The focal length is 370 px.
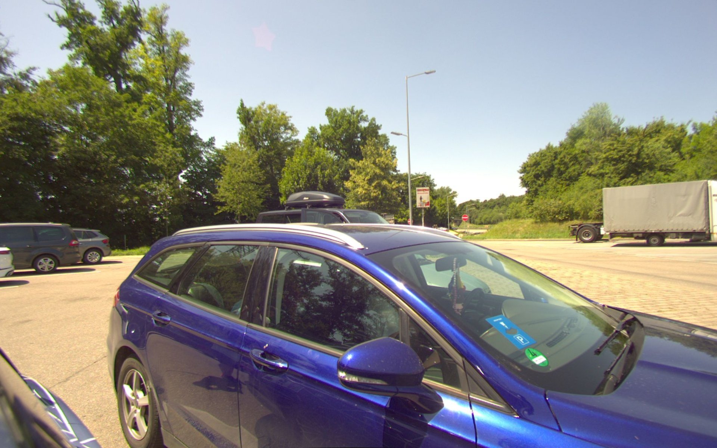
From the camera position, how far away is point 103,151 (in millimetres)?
25153

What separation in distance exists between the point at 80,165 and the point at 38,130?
4.07m

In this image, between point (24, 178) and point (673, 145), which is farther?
point (673, 145)

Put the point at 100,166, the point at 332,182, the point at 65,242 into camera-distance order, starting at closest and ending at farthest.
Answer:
the point at 65,242 < the point at 100,166 < the point at 332,182

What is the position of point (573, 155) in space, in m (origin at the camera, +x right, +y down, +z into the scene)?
(28.70, -8.53, 48.51)

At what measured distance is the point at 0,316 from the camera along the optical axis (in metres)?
6.47

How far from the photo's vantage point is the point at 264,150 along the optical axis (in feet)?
154

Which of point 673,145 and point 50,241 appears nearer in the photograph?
point 50,241

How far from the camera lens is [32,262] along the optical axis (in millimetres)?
12615

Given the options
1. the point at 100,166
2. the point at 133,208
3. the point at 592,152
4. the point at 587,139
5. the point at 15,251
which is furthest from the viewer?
the point at 592,152

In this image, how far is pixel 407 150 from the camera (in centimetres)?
2725

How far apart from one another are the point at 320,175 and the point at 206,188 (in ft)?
37.6

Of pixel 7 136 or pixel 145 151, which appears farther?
pixel 145 151

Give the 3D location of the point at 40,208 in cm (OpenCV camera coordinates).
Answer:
(-1806, -77, 2156)

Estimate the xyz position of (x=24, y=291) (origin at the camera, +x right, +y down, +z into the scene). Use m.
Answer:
(-8.02, 1.64, 9.09)

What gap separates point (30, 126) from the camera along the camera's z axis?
25.0m

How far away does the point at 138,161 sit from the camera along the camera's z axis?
26.2 meters

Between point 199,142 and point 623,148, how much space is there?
4437cm

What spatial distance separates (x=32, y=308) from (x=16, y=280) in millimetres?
5746

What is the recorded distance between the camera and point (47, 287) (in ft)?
32.0

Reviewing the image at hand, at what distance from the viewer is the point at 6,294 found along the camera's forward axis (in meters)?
8.69

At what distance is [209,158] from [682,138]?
4913 centimetres

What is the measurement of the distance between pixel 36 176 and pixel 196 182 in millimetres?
14927
